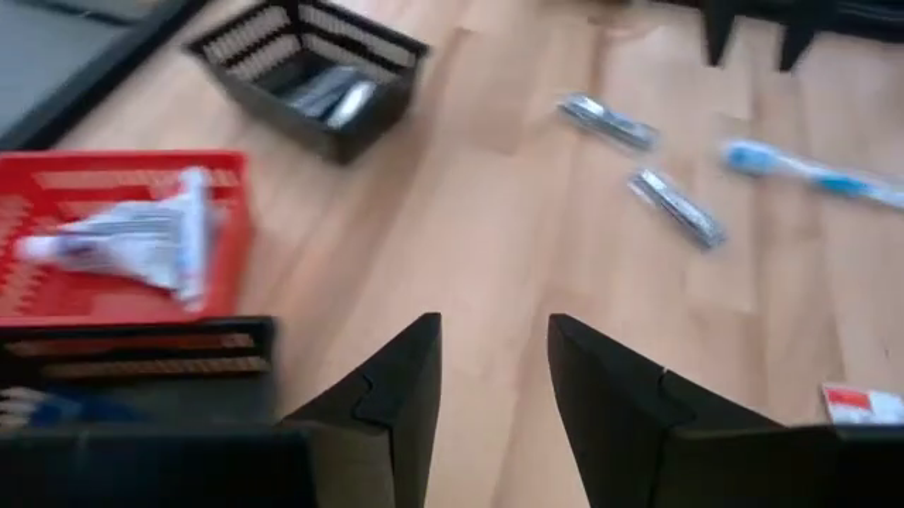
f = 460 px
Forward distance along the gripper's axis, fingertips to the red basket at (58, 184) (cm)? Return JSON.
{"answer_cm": 18.4}

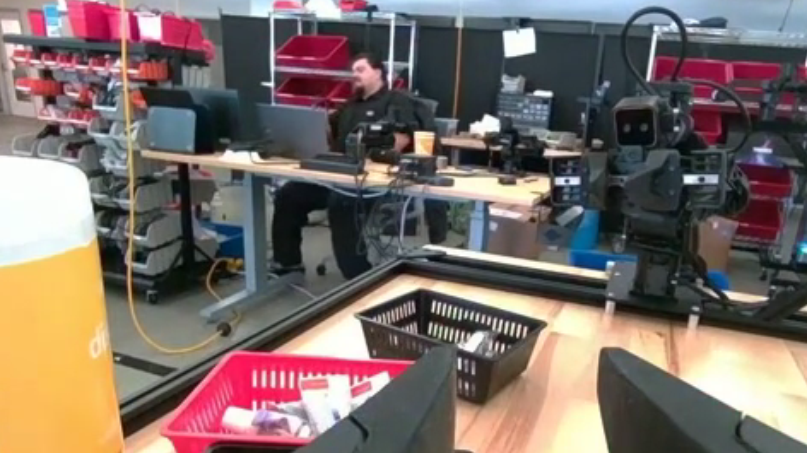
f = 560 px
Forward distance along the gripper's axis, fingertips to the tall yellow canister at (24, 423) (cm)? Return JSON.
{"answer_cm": 7.9}

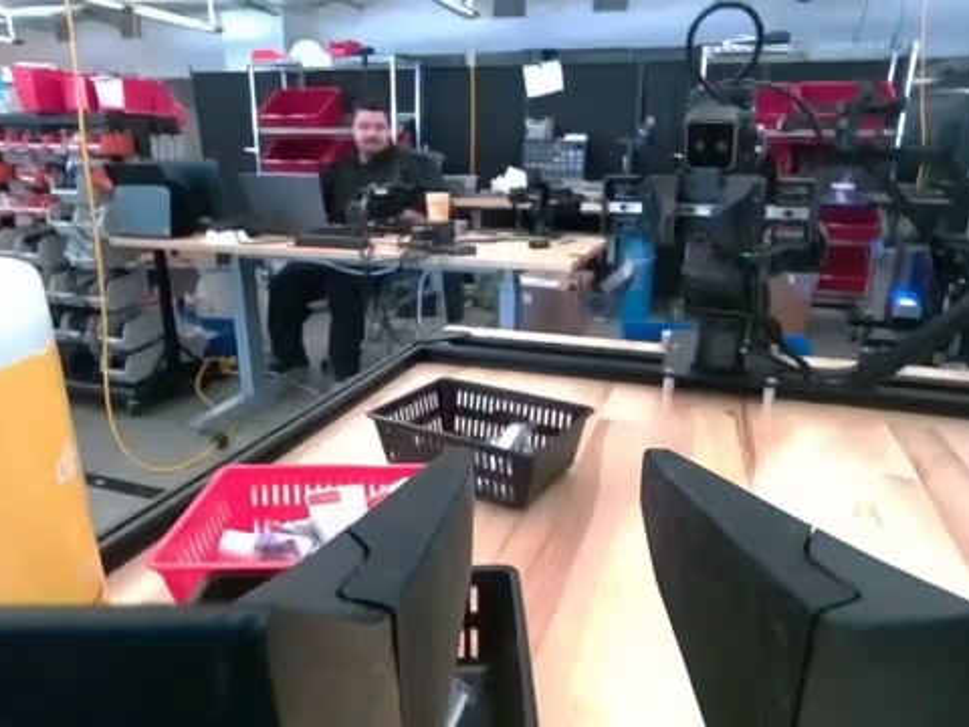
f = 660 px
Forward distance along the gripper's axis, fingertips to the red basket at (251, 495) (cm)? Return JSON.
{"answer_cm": 27.6}

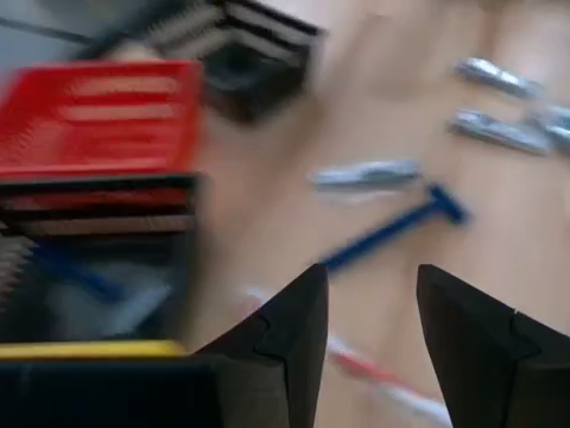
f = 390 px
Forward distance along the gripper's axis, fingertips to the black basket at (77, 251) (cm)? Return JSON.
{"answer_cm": 15.0}

